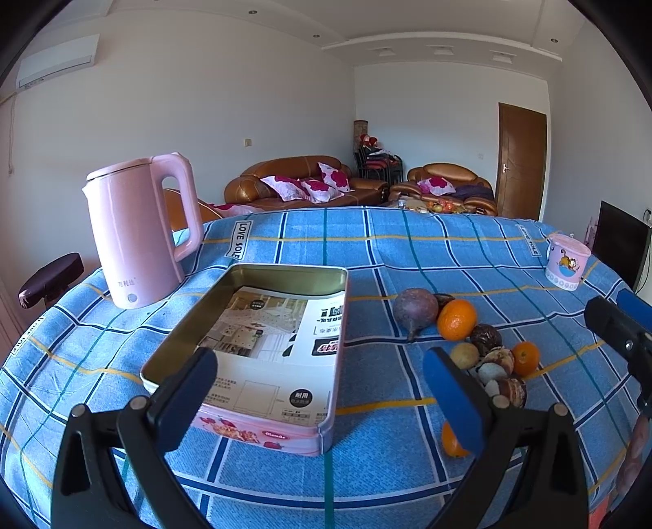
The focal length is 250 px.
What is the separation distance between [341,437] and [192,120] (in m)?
2.60

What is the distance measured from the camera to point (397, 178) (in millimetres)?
3713

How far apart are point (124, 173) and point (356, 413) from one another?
0.38 metres

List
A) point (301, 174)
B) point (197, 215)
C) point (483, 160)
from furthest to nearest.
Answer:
point (483, 160)
point (301, 174)
point (197, 215)

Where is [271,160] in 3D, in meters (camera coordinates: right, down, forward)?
(-0.541, -1.339, 2.575)

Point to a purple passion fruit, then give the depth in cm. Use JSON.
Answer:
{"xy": [486, 336], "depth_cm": 19.8}

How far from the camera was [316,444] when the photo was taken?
0.13 m

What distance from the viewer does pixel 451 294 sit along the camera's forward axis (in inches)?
12.21

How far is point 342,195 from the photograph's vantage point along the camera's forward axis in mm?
2720

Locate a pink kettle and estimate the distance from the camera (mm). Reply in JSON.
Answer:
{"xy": [134, 232], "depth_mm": 275}

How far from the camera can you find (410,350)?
0.757 feet

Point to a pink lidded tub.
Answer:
[566, 260]

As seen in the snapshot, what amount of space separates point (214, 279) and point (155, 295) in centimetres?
9.8

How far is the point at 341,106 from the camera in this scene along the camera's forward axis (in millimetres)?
3440

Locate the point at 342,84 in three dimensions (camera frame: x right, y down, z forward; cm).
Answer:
(40.3, -330.4, 328.4)

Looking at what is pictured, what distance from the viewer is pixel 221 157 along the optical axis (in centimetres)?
221.1

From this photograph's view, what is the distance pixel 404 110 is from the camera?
3.34m

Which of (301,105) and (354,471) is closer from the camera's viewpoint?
(354,471)

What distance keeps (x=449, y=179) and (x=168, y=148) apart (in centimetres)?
356.2

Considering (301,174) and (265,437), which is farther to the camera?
(301,174)

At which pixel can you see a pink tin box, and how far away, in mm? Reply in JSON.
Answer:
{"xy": [227, 322], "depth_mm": 275}
